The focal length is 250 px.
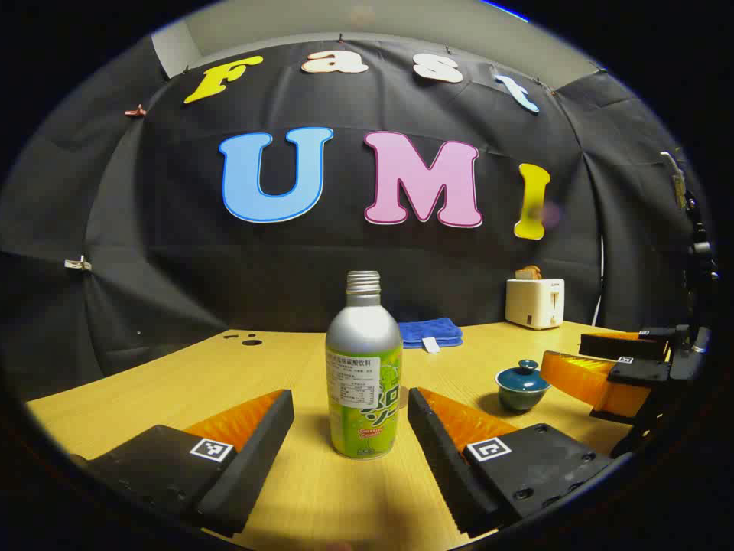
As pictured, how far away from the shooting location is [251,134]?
54.2cm

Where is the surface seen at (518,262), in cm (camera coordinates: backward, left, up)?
(-73.6, -53.1, 5.4)

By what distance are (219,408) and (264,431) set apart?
24.8cm

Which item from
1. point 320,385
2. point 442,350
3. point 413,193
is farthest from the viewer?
point 413,193

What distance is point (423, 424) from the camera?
4.24 inches

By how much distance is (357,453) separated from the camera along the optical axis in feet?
0.559

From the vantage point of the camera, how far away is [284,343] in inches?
22.86

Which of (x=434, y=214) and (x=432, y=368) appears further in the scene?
(x=434, y=214)

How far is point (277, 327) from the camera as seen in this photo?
26.44 inches

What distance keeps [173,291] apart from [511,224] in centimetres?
109.7

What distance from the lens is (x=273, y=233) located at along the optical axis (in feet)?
1.993

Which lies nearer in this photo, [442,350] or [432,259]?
[442,350]

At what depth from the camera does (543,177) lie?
681 mm

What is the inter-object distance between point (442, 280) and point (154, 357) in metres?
0.935

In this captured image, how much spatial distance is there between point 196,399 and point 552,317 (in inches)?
35.25

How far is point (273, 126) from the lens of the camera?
1.799 feet

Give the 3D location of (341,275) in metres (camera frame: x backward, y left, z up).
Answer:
(-0.659, 0.069, 0.001)
